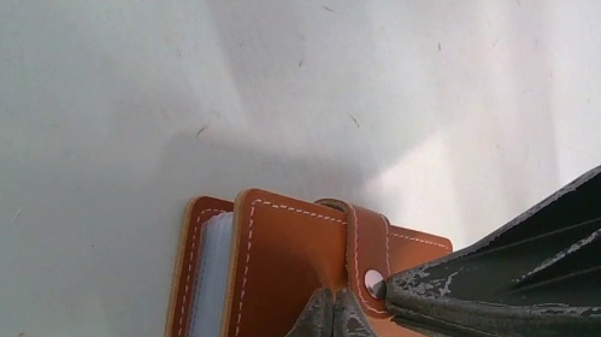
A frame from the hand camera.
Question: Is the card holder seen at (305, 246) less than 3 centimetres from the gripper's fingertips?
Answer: Yes

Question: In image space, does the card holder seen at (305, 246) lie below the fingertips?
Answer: No

